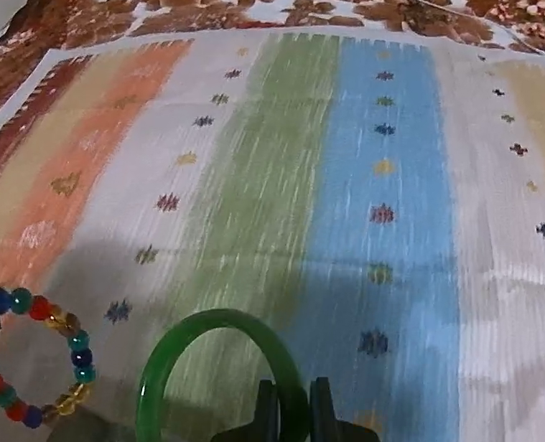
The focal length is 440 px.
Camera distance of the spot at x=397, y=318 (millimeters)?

295

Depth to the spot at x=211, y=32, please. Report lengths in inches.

26.2

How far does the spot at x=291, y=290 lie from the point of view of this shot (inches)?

12.7

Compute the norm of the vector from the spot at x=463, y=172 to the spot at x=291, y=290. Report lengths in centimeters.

20.4

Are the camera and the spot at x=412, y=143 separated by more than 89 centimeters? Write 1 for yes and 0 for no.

0

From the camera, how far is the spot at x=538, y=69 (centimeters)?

53.5

